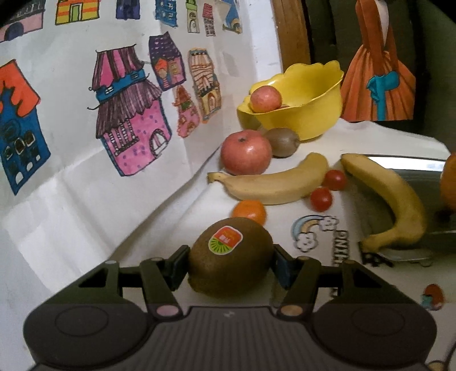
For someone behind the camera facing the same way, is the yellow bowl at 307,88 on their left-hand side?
no

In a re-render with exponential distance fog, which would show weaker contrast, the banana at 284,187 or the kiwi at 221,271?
the banana

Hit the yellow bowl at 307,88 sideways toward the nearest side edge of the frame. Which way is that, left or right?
right

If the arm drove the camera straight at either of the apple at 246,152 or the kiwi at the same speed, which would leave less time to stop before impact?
the kiwi

